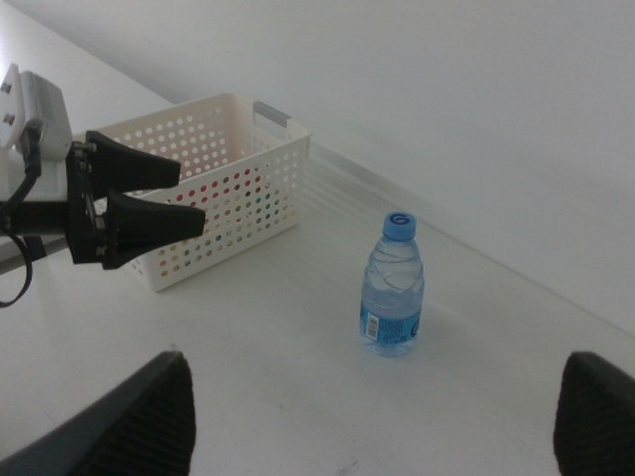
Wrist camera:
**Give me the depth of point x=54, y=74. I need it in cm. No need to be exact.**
124 cm.

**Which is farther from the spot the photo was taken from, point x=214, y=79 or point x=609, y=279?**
Point x=214, y=79.

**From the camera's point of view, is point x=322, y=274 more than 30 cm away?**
Yep.

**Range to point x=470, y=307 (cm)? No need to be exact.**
71 cm.

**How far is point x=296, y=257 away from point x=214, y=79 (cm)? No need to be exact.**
50 cm.

